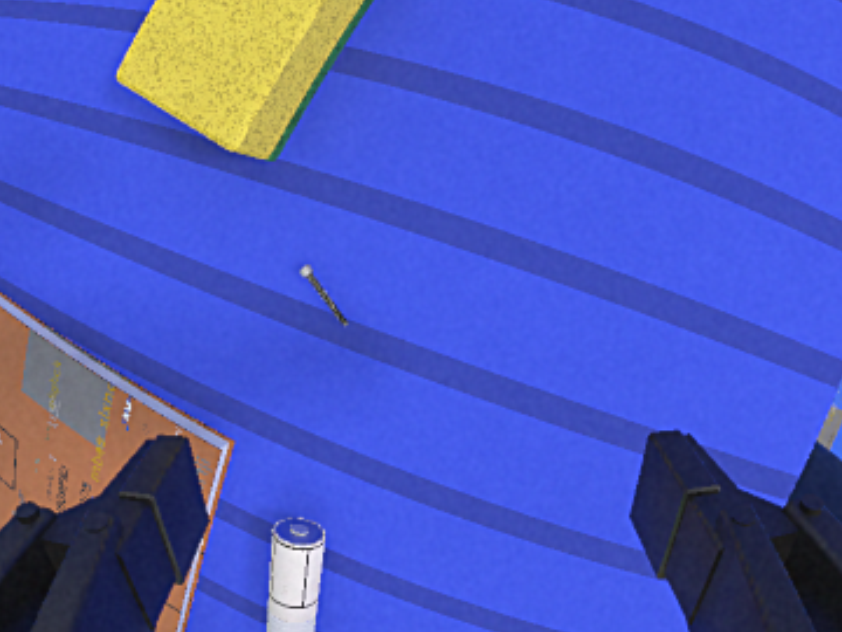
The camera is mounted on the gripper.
**Please estimate how far the battery lies ahead of the gripper tips along its pointing axis.**
6.1 cm

**Should the gripper go up or down in the onboard camera view so it's aimed squarely at the battery?**
down

**How far off are the gripper fingertips from the book?**
22.7 cm

**how far away is the bolt from the camera in this shot**
20.4 cm

